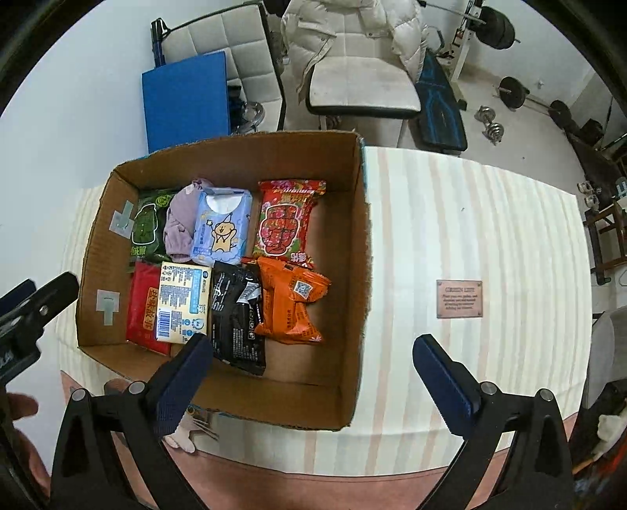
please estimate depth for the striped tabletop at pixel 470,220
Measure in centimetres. Depth: 30.0 centimeters.
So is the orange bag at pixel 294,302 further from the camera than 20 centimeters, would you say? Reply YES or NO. YES
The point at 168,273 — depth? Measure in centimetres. It's 25.1 centimeters away.
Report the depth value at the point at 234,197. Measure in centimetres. Somewhere near 29.6 centimeters.
